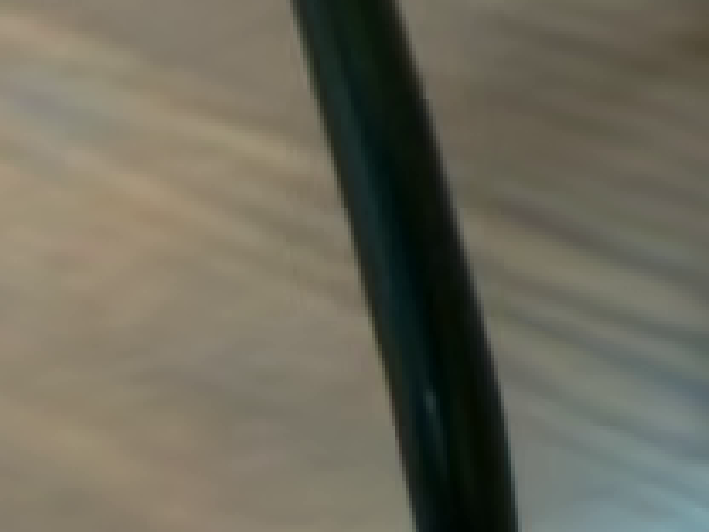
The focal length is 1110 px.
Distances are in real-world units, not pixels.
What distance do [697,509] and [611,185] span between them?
0.048 metres

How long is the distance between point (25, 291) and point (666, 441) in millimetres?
116

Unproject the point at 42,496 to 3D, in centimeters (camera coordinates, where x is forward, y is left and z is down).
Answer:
(21.7, 5.7, 4.3)

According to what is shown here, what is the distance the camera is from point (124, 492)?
20.6 cm

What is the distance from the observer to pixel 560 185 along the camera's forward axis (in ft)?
0.493

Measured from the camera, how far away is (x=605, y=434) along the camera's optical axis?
15.6 centimetres

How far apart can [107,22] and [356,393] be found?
70 mm

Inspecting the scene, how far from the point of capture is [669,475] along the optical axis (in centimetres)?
15.3

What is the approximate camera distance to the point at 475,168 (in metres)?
0.156

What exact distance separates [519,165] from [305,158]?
35 millimetres

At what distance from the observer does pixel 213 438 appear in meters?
0.193

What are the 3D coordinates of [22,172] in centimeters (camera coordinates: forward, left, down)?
(19.8, 5.6, -1.6)

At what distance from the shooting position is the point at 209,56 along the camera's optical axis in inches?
6.83

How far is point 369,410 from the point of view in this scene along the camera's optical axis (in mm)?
175

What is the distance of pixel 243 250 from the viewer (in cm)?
17.9

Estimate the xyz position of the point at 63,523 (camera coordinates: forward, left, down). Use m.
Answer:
(0.216, 0.054, 0.048)
